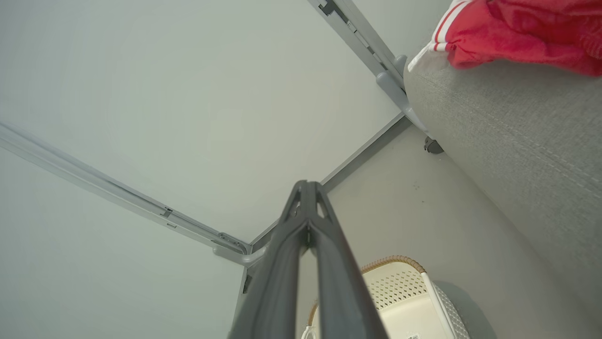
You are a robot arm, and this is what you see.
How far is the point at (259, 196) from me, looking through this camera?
From the viewpoint of this photo, the point at (259, 196) is 98.9 cm away.
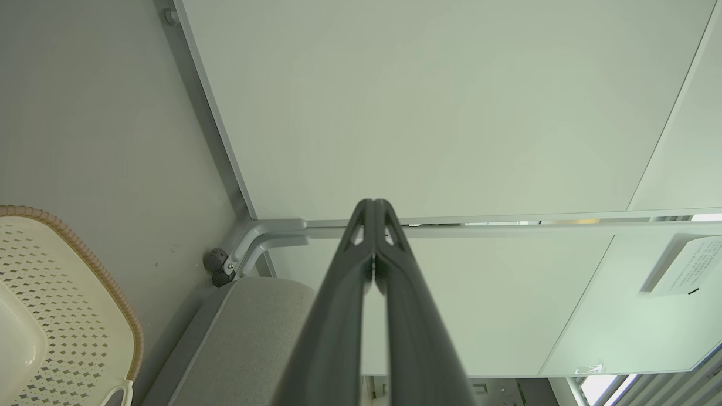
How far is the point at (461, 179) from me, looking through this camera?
From the viewpoint of this photo, the point at (461, 179) is 80.0 cm away.
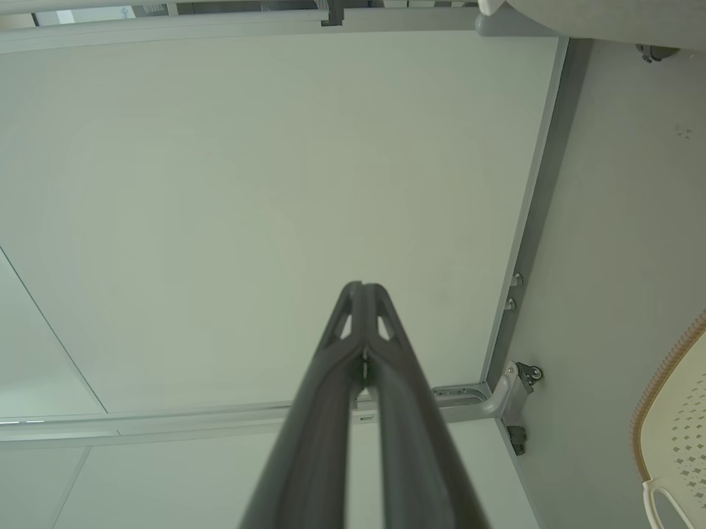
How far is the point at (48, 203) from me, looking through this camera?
From the viewpoint of this photo, the point at (48, 203) is 72.4 cm away.
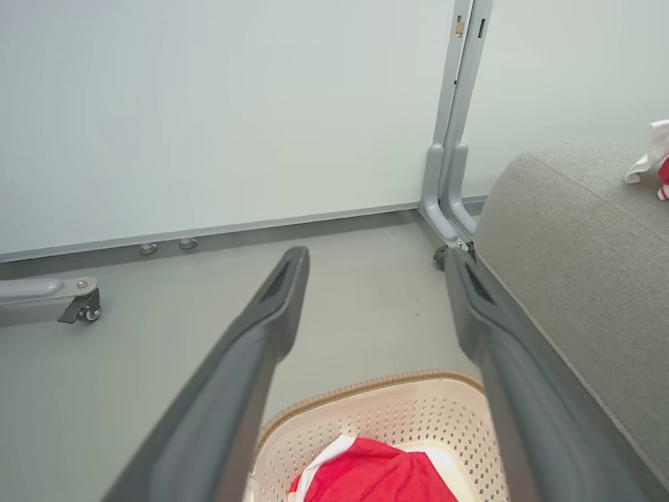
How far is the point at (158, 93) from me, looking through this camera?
From the viewpoint of this photo, the point at (158, 93) is 59.7 cm away.
